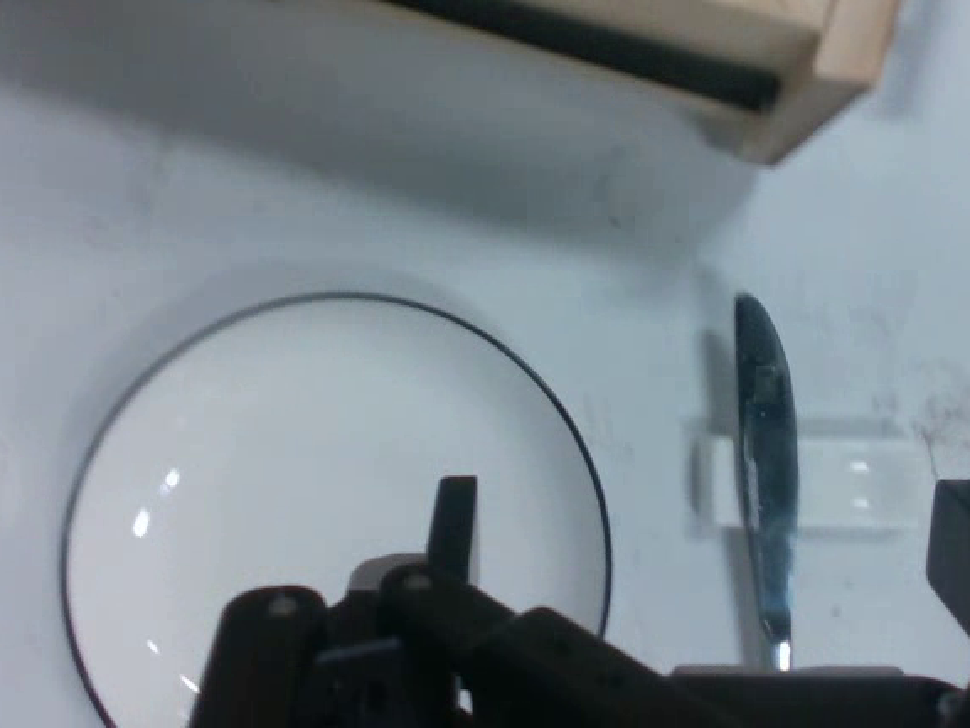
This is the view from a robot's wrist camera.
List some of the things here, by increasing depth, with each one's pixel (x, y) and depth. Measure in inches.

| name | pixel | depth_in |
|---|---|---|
| silver knife | [767, 445] | 13.3 |
| white plate | [305, 442] | 14.0 |

